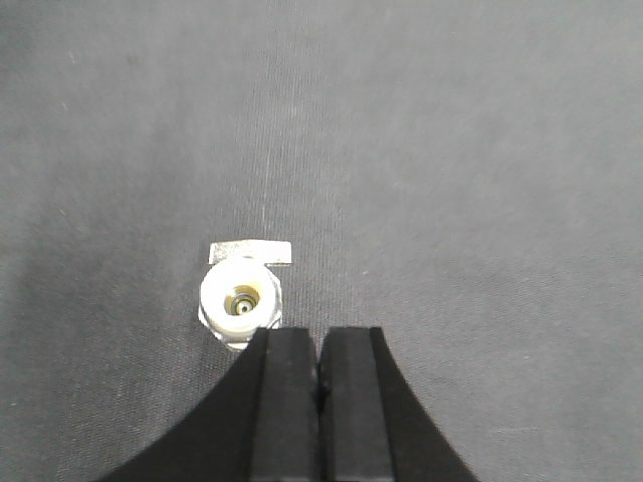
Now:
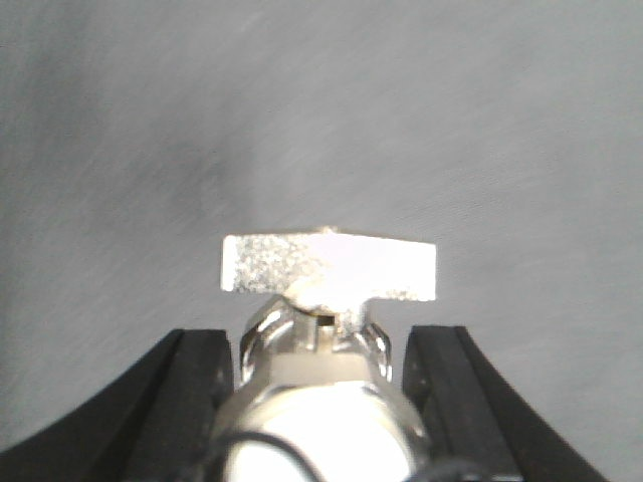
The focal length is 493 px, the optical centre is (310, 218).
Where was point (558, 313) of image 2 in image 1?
[546, 328]
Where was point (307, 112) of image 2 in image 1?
[331, 169]
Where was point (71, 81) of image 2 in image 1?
[177, 147]
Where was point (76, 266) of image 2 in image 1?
[162, 262]
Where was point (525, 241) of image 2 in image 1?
[508, 266]
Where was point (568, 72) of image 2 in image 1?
[528, 148]
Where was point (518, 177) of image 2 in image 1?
[497, 218]
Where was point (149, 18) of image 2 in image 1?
[230, 113]
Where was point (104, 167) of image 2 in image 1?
[190, 198]
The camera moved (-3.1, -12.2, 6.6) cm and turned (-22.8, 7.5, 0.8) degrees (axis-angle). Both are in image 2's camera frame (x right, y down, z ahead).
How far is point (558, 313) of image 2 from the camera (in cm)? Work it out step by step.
In image 1: (546, 328)
Lens distortion: small
Corrected for the turn = (546, 328) rotated by (22.8, -7.5, -0.8) degrees = (469, 126)
Disparity in y = 126 - 313 = -187 px
Pixels from centre = 126 - 218 = -92 px
Depth = (focal length × move down - pixels from centre × move ahead) / disparity = (493 × (-12.2) - (-92) × 6.6) / (-187) = (-6014.6 - (-607.2)) / (-187) = -5407.4 / (-187) = 28.9 cm
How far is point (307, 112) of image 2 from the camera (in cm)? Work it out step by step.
In image 1: (331, 169)
Lens distortion: small
Corrected for the turn = (331, 169) rotated by (22.8, -7.5, -0.8) degrees = (262, -50)
Disparity in y = -50 - 112 = -162 px
Pixels from centre = -50 - 218 = -268 px
Depth = (focal length × move down - pixels from centre × move ahead) / disparity = (493 × (-12.2) - (-268) × 6.6) / (-162) = (-6014.6 - (-1768.8)) / (-162) = -4245.8 / (-162) = 26.2 cm
